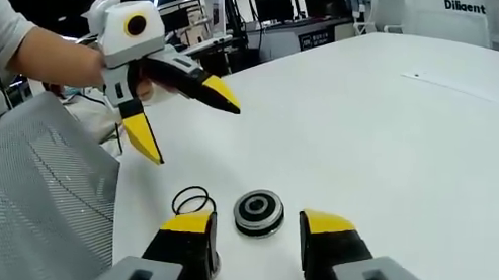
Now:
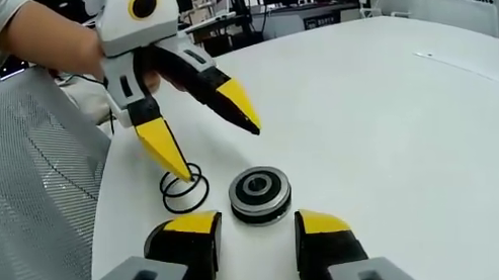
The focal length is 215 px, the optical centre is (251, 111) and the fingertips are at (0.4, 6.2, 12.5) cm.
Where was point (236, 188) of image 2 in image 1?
[239, 208]
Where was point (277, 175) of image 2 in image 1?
[272, 197]
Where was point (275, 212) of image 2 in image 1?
[271, 226]
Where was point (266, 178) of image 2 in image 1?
[264, 200]
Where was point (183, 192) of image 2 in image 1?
[193, 211]
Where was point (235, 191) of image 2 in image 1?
[238, 210]
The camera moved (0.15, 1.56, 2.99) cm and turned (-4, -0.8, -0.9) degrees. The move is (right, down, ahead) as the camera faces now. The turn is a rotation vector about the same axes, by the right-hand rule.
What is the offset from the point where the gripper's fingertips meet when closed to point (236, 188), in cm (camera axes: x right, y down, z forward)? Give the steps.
Match in image 1: (239, 208)
Lens distortion: small
Corrected for the turn = (239, 208) rotated by (4, 0.8, 0.9) degrees = (241, 190)
Disparity in x = 241 - 236 = 5 px, too small to triangulate
Depth by eye ≈ 14.4 cm
Right of the camera ≈ -1.1 cm
Down from the camera ≈ 5.4 cm
From the fingertips = (right, down, depth) - fingertips = (-1.1, 5.4, 14.4) - (0.4, 6.2, 12.5) = (-1.5, -0.8, 1.9) cm
Is that point where the fingertips would close? no
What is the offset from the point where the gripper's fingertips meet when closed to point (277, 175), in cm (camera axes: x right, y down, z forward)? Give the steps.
Match in image 1: (272, 197)
Lens distortion: small
Corrected for the turn = (272, 197) rotated by (4, 0.8, 0.9) degrees = (273, 180)
Disparity in y = 180 - 175 = 5 px, too small to triangulate
Depth by eye ≈ 14.6 cm
Right of the camera ≈ 1.9 cm
Down from the camera ≈ 4.5 cm
From the fingertips = (right, down, depth) - fingertips = (1.9, 4.5, 14.6) - (0.4, 6.2, 12.5) = (1.5, -1.7, 2.1) cm
Is that point where the fingertips would close? no
